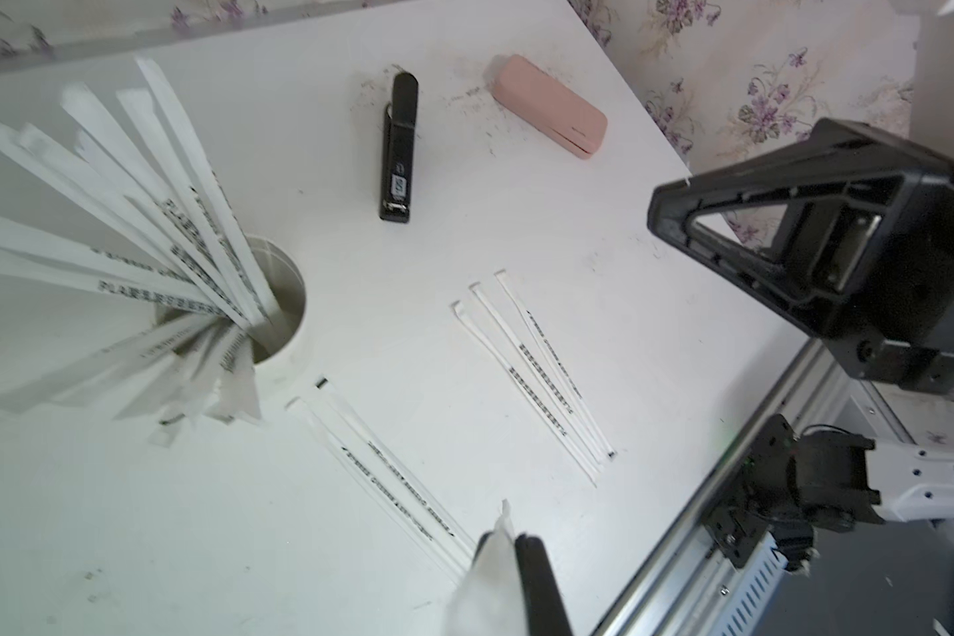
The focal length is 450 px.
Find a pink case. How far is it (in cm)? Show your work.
Pixel: (528, 92)
Edge pixels: (500, 72), (601, 142)
Span in pixels = √((601 - 500)² + (142 - 72)²) = 123 px
Real span ≈ 16.2 cm
Depth = focal length × real span / span in pixels = 450 × 16.2 / 123 = 59.3 cm
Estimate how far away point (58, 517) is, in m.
0.318
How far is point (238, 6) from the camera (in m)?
0.518
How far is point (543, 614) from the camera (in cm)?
7.1
